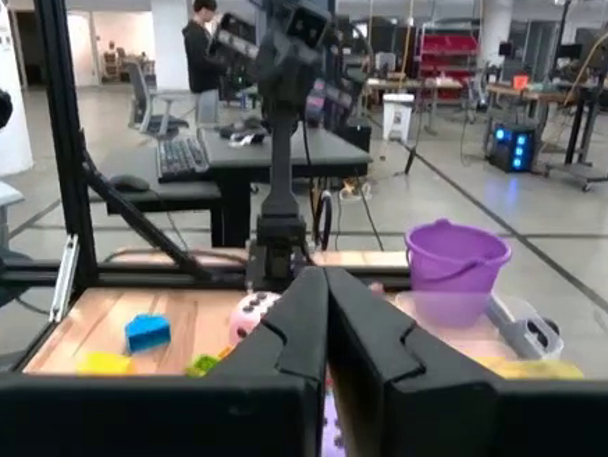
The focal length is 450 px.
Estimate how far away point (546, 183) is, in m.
4.583
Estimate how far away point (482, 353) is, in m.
0.674
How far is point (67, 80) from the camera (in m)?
0.718
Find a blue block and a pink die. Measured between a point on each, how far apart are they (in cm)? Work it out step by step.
Blue block: pixel (148, 330), depth ≈ 67.3 cm
Pink die: pixel (246, 310), depth ≈ 64.8 cm
Gap in the image plane ≈ 15.4 cm
Depth gap = 67.3 - 64.8 = 2.5 cm
Distance = √(gap in the image plane² + depth gap²) = √(15.4² + 2.5²) = 15.6 cm
